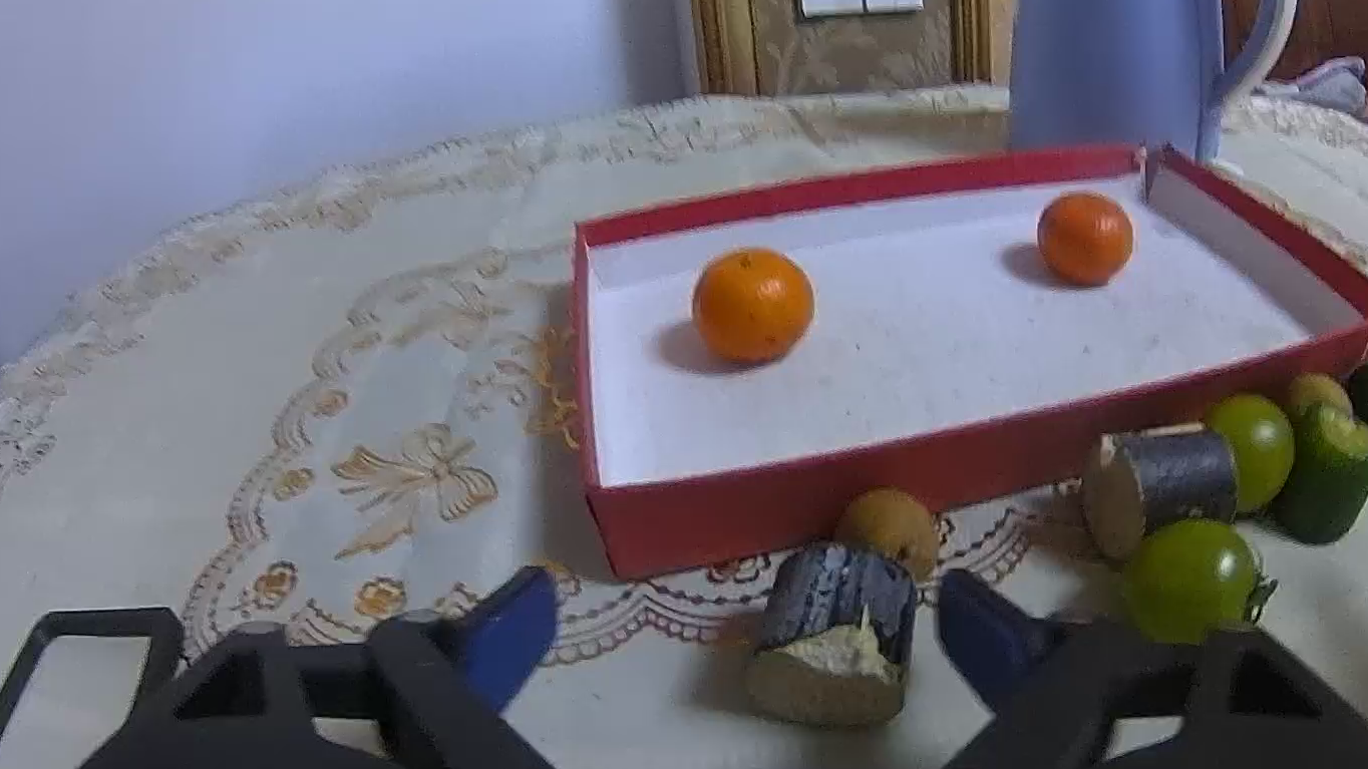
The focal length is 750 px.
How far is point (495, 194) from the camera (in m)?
0.491
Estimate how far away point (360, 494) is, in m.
0.234
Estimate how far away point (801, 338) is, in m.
0.277
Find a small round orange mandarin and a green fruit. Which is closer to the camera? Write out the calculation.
Small round orange mandarin: at (751, 295), depth ≈ 26.0 cm
Green fruit: at (1253, 426), depth ≈ 17.7 cm
Depths: 17.7 < 26.0
Answer: green fruit
